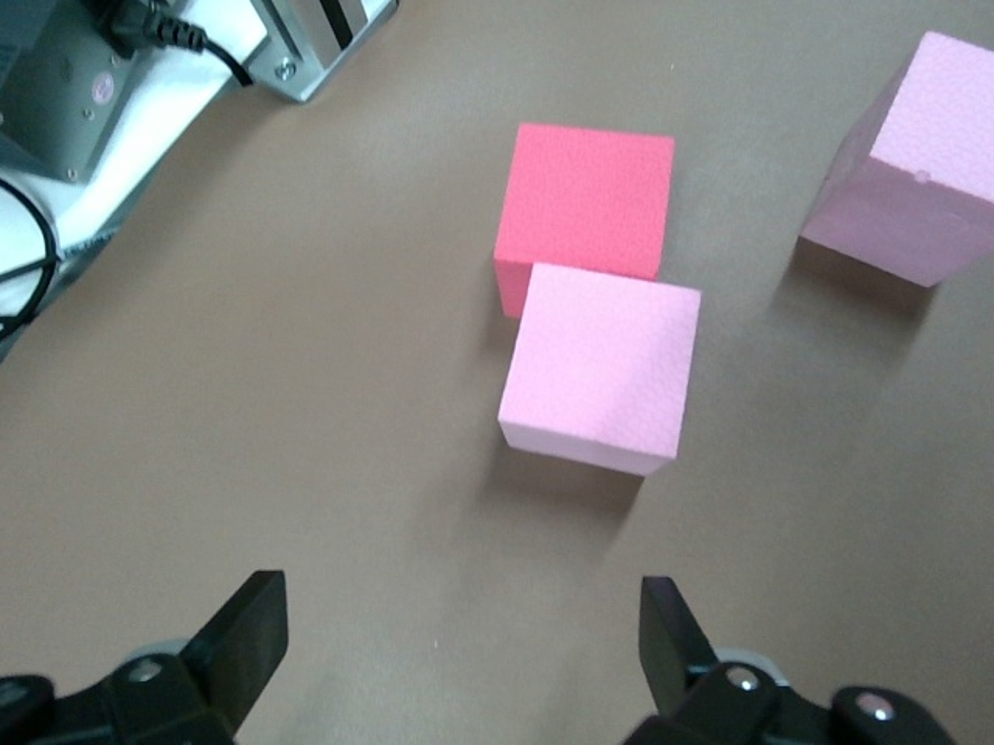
<question>tool tip to the pale pink block near column 906, row 200, distance please
1) 21.6 centimetres
2) 9.8 centimetres</question>
<answer>1</answer>
